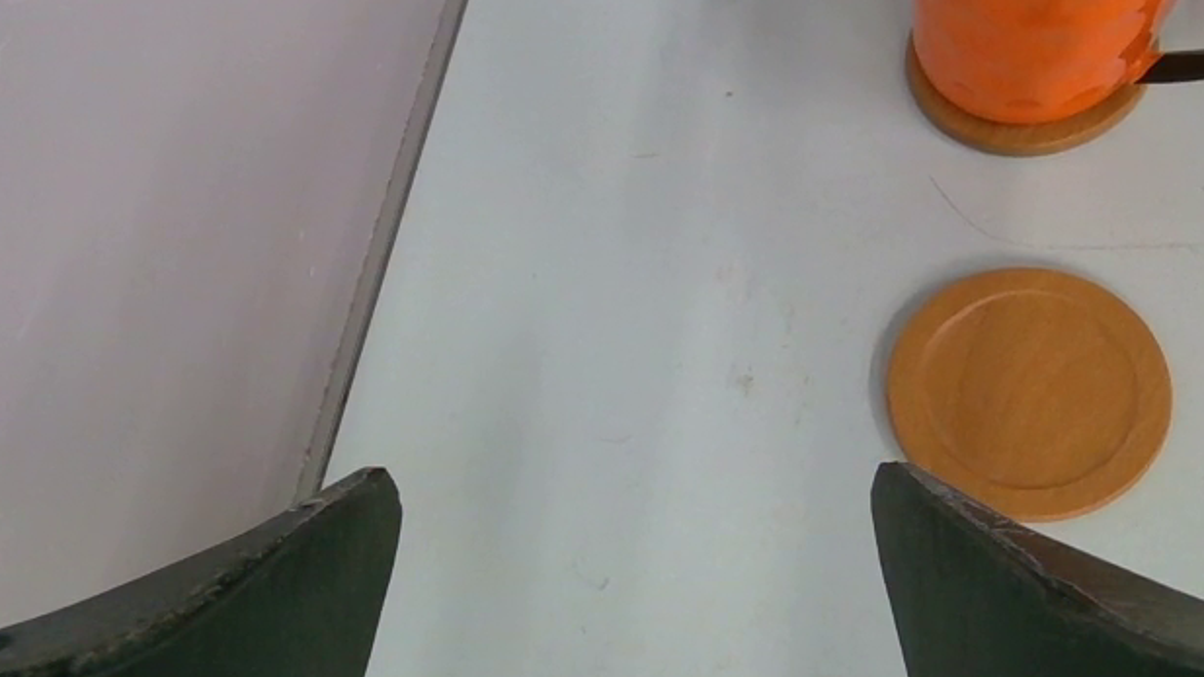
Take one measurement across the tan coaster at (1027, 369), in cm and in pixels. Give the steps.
Real span ≈ 8.9 cm
Opposite edges: (914, 318), (1151, 461)
Span in pixels = sqrt((1151 - 914)^2 + (461 - 318)^2) = 277 px
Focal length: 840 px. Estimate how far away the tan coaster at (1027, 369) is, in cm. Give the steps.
Distance = focal length * real span / span in pixels = 840 * 8.9 / 277 = 27.0 cm
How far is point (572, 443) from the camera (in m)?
0.329
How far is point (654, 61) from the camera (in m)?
0.374
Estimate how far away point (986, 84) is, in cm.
29.3
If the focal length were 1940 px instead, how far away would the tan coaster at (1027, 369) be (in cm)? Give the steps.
Distance = focal length * real span / span in pixels = 1940 * 8.9 / 277 = 62.3 cm
